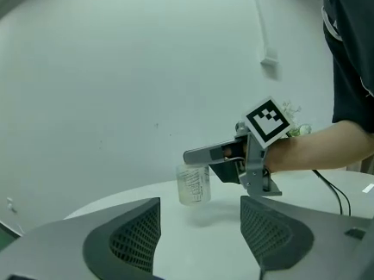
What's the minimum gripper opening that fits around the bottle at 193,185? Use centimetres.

6.2 cm.

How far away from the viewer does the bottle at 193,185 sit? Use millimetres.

226 mm.

